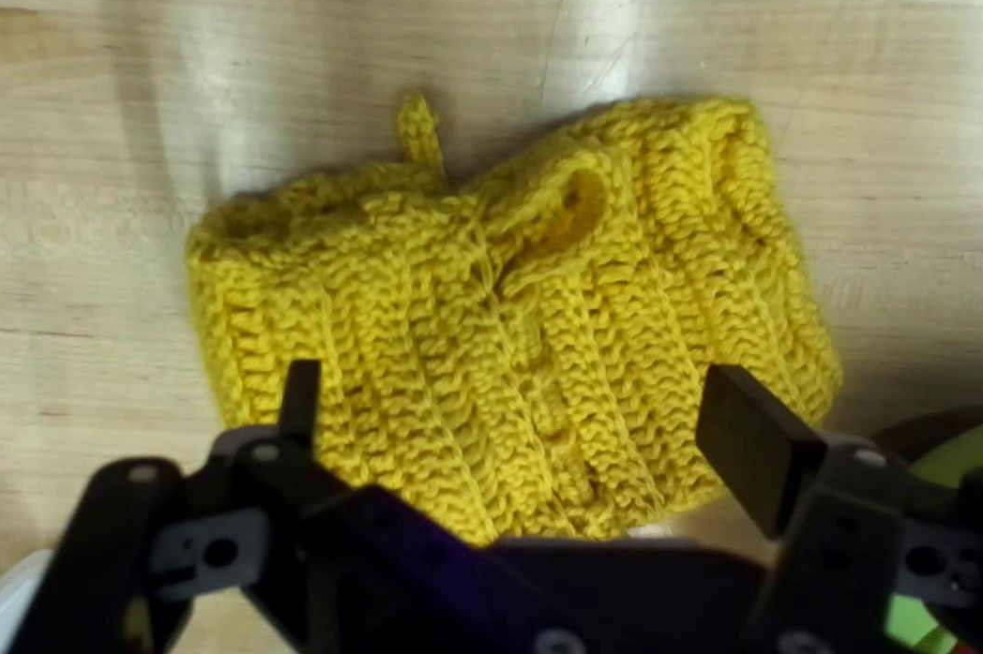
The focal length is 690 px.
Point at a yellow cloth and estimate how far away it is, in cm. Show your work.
Location: (515, 308)
Edges: (220, 408), (791, 229)
Size in pixels = √((791 - 220)² + (408 - 229)²) = 598 px
Actual size ≈ 18.8 cm
Depth = focal length · actual size / size in pixels = 690 · 18.8 / 598 = 21.7 cm
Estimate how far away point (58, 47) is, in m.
0.214
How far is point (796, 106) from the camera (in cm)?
22.9
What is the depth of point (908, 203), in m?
0.240
